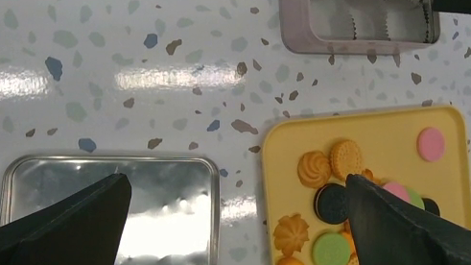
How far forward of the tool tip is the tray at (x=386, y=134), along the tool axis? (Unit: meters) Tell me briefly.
The tray at (x=386, y=134): 0.215m.
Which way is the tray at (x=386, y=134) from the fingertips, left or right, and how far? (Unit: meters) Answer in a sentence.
I'd say 0.172m to the right.
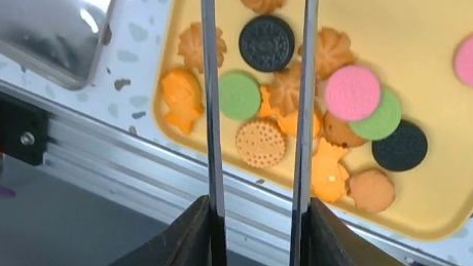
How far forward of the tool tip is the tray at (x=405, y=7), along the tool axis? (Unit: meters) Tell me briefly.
The tray at (x=405, y=7): 0.201m.
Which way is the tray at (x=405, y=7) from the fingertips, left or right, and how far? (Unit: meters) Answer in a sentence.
I'd say 0.108m to the right.
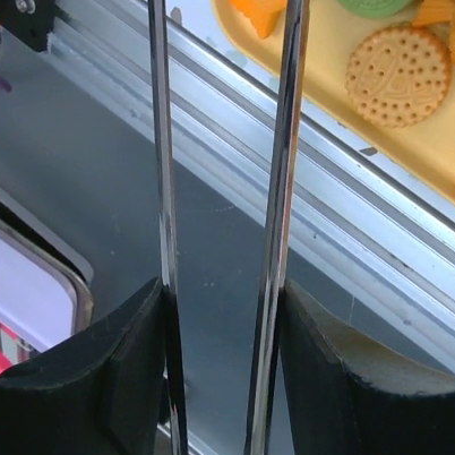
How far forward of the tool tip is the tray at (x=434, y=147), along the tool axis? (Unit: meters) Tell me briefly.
The tray at (x=434, y=147): 0.096m.
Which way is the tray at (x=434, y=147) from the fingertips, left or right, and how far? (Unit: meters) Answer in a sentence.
I'd say 0.107m to the right.
